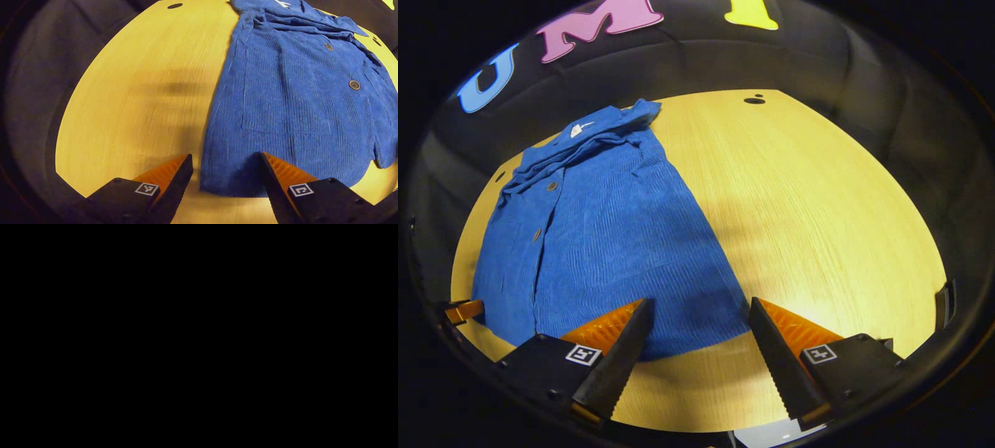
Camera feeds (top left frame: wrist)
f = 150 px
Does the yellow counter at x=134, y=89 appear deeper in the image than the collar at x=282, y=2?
No.

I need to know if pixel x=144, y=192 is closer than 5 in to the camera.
Yes.

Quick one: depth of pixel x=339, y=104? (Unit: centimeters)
14.1 cm.

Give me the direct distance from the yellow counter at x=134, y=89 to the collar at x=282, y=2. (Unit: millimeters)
563 mm.

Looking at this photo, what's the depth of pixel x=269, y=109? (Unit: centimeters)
16.1 cm.

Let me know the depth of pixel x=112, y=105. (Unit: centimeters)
21.3 cm.

